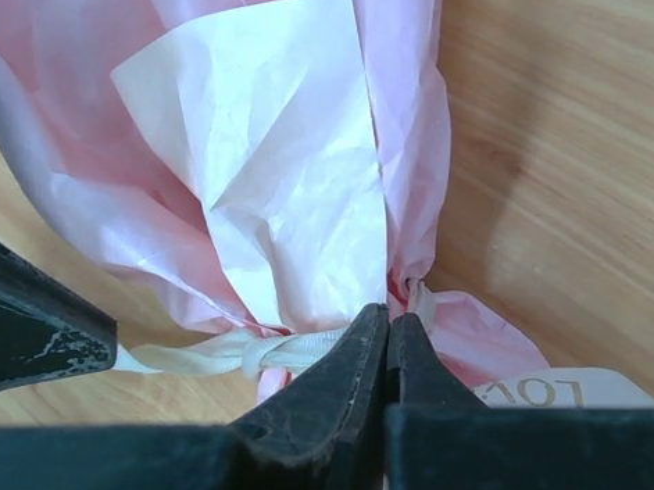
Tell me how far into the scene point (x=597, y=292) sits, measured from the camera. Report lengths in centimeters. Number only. 17.2
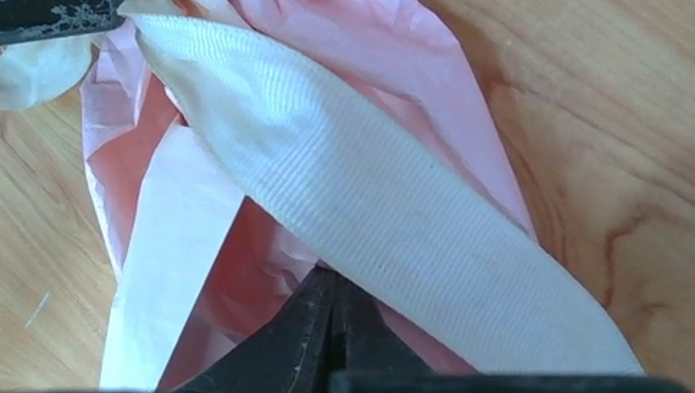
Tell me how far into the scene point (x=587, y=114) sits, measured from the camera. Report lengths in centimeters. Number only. 12.3
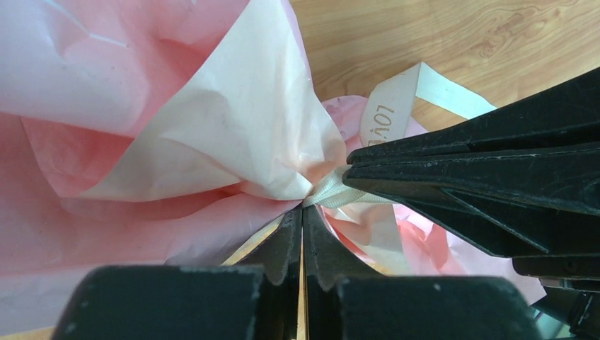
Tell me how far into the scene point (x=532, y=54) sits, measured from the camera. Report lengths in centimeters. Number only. 34.6
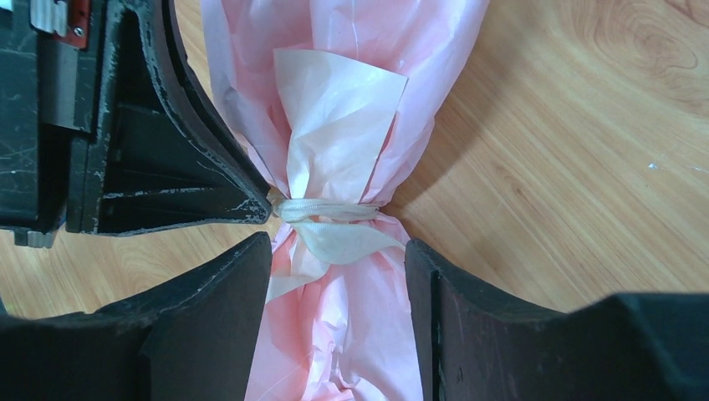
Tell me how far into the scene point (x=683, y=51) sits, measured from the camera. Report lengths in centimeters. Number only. 18.6
